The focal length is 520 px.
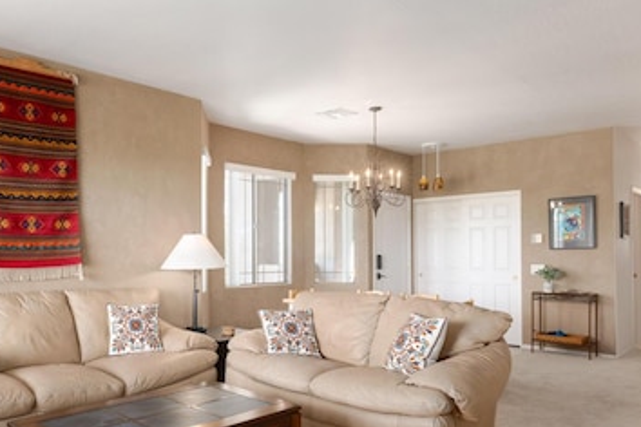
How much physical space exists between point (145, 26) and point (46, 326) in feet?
6.94

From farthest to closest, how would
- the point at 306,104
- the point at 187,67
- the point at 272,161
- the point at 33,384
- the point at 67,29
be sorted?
the point at 272,161
the point at 306,104
the point at 187,67
the point at 67,29
the point at 33,384

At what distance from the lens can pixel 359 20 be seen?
354cm

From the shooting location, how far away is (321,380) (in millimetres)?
2999

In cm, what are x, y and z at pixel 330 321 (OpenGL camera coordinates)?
(5, -78, -379)

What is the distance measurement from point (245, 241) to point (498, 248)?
344 centimetres

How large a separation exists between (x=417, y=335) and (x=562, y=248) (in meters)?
4.32

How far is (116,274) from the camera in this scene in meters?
4.14

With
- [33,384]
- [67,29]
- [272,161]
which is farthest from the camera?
[272,161]

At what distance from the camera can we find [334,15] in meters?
3.44

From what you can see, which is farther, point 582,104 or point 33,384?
point 582,104

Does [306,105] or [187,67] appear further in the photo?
[306,105]

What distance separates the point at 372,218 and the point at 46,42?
4635 millimetres

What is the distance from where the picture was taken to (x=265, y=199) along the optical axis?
637 centimetres

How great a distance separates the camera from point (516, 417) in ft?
12.9

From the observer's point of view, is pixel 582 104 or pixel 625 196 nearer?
pixel 582 104

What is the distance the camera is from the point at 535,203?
715 centimetres

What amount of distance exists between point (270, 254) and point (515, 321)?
3.25 meters

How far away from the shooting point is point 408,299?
3724mm

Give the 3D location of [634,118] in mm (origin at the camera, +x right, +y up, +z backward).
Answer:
(3204, 947, -6403)

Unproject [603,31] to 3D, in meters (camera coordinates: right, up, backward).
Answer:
(1.78, 1.16, -3.99)

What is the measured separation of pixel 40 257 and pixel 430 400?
284cm

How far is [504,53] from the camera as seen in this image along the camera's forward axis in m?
4.27
